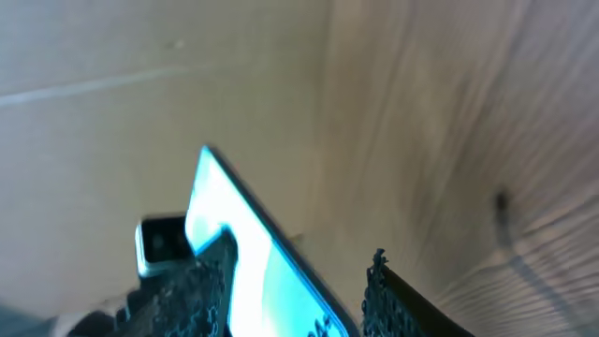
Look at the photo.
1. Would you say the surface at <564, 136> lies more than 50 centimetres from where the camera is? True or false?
False
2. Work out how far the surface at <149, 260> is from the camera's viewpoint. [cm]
Its depth is about 23.5 centimetres.
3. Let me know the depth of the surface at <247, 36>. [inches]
Maybe 17.0 inches.
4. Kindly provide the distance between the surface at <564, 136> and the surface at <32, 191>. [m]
0.697 metres or so.
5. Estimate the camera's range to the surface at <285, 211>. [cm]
I'd say 82.7 centimetres.
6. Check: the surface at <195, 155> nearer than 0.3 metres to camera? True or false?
False
